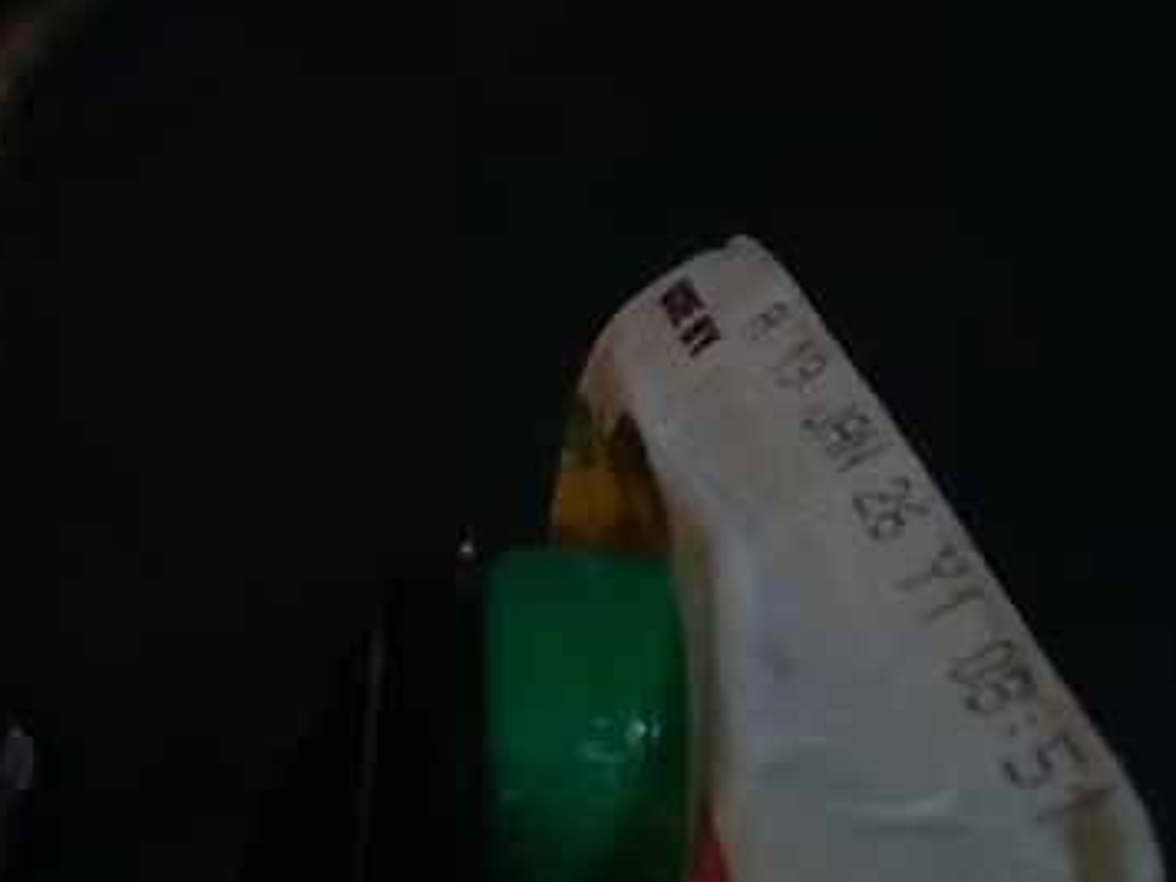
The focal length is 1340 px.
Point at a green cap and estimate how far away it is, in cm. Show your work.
Pixel: (583, 625)
Edges: (487, 766), (688, 766)
Span in pixels = 688 - 487 = 201 px
Real span ~ 1.3 cm
Distance = focal length * real span / span in pixels = 1340 * 1.3 / 201 = 8.7 cm
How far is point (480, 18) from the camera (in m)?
0.677
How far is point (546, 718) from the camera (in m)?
0.086
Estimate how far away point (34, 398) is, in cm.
66.6
